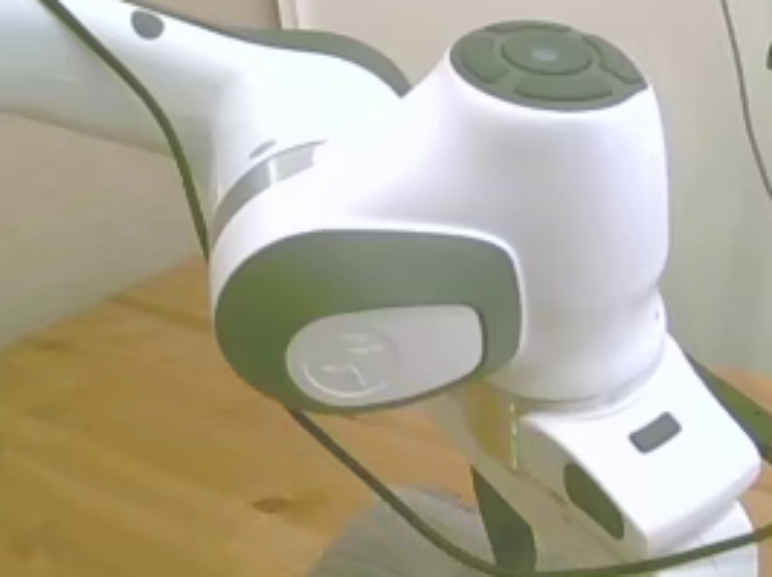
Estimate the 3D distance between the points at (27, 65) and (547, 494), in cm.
29.1
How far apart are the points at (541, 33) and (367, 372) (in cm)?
13.7
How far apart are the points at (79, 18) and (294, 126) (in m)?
0.095
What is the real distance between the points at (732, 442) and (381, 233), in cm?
16.8
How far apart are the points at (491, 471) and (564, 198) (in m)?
0.216
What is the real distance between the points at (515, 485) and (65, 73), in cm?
28.0
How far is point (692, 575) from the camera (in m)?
0.431
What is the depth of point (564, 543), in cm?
51.3
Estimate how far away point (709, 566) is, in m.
0.434
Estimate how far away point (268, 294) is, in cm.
39.0
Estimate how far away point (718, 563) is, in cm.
43.5
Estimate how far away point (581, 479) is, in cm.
43.8
